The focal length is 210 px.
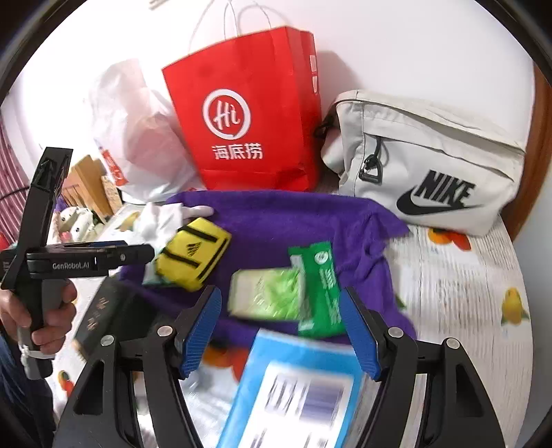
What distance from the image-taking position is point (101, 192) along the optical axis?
27.69 inches

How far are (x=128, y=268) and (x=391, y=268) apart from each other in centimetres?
36.6

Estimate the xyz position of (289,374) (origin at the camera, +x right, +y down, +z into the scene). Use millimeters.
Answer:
(7, 100, 128)

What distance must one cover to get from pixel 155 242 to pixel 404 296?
0.35 metres

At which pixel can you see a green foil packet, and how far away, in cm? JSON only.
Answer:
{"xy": [319, 286], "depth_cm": 22.9}

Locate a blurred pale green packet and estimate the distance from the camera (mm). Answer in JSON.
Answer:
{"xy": [266, 298], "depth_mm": 203}

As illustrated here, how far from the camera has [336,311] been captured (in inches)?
7.97

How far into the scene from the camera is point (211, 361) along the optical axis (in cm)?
19.2

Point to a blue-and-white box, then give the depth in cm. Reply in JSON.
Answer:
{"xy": [293, 389], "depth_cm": 11.9}

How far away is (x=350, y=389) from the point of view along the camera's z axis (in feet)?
0.37

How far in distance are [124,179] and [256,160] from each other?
0.28 metres

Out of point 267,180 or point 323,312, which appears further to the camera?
point 267,180

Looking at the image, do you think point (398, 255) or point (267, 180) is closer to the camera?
point (398, 255)

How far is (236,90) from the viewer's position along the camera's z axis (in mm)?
243

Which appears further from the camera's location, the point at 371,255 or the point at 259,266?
the point at 259,266

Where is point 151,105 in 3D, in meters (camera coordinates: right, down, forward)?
(-0.254, -0.254, 0.304)

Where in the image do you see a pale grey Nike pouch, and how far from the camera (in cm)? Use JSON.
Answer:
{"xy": [428, 162], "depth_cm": 21.2}

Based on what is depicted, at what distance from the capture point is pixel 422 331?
0.18 metres

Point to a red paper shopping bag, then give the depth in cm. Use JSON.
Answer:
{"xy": [248, 114], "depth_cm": 26.6}

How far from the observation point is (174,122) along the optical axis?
41.0cm

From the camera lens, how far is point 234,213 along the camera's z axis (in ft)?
1.13

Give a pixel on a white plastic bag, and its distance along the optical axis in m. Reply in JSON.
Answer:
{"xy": [135, 138], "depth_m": 0.295}

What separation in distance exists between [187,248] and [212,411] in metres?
0.20
